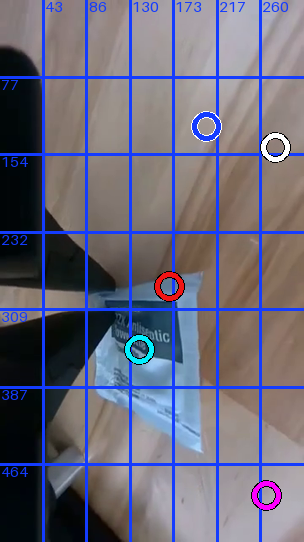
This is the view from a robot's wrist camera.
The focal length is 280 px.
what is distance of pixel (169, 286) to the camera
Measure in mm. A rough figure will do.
89 mm.
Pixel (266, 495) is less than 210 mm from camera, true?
Yes.
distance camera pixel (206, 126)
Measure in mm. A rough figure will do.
94 mm.
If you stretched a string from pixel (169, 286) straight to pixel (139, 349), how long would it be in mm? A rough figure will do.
27 mm.
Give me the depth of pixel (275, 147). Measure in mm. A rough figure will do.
85 mm.
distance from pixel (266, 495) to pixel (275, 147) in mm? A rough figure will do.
116 mm.
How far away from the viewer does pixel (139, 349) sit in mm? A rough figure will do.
98 mm.
